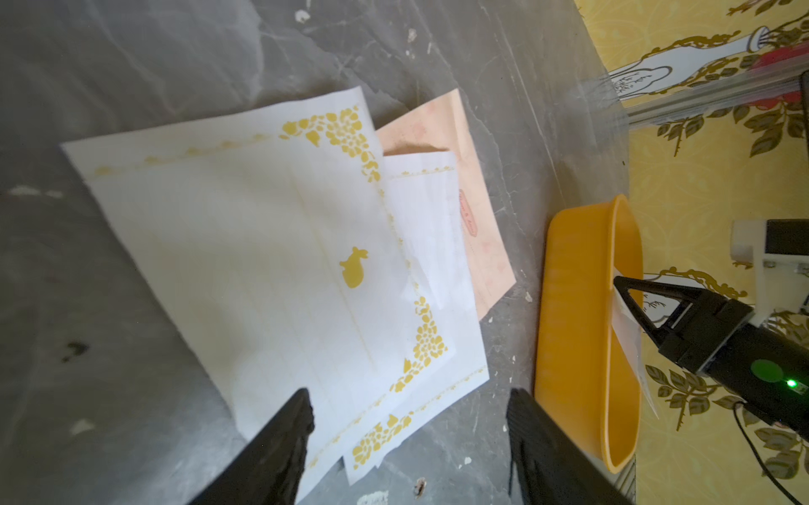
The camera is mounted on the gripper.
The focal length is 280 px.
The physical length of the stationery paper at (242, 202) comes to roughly 146 mm.
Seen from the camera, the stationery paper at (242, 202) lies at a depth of 110 mm.
